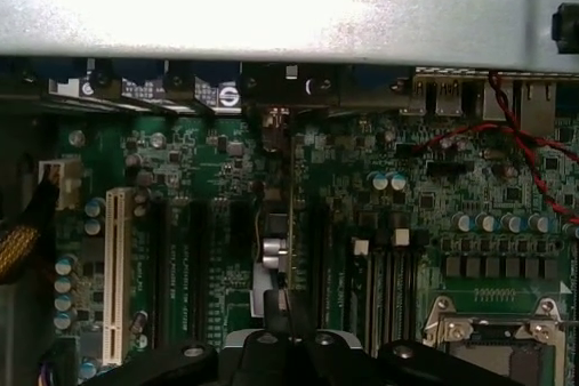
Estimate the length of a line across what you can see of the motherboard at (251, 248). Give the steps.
Physical size ≈ 27.3 cm
Edge pixels: (56, 241), (576, 260)
Apparent size = √((576 - 56)² + (260 - 241)²) = 520 px
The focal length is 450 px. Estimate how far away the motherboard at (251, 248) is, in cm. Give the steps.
Depth = focal length · physical size / apparent size = 450 · 27.3 / 520 = 23.6 cm
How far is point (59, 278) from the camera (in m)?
0.226
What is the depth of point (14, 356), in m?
0.205
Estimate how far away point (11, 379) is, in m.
0.203
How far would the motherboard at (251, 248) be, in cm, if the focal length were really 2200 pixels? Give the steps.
Depth = focal length · physical size / apparent size = 2200 · 27.3 / 520 = 115.5 cm
